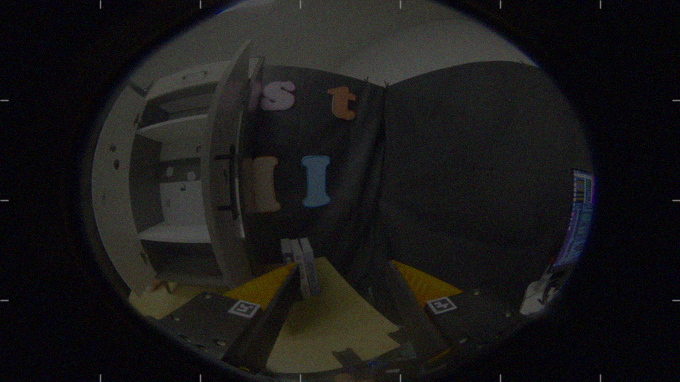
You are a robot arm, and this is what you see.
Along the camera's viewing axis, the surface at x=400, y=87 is 90 cm out.
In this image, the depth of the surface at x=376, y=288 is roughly 115 cm.
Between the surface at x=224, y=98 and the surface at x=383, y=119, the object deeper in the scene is the surface at x=383, y=119.
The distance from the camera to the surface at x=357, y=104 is 96 cm.
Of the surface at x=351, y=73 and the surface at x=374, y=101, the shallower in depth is the surface at x=374, y=101.
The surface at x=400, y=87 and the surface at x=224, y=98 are 114 cm apart.
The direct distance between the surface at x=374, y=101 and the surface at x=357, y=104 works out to 14 cm.
